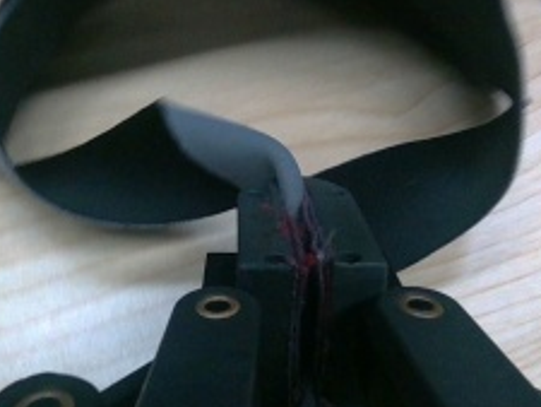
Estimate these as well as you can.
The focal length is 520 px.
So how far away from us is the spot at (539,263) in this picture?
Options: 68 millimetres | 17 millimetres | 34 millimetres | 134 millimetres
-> 134 millimetres
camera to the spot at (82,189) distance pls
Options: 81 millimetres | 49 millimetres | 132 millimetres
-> 132 millimetres
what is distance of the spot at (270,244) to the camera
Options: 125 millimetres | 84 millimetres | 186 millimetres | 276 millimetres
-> 84 millimetres
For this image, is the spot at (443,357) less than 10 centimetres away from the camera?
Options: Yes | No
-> Yes
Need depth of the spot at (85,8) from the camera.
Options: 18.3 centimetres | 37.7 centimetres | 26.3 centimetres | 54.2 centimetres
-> 18.3 centimetres
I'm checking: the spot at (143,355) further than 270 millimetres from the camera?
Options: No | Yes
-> No
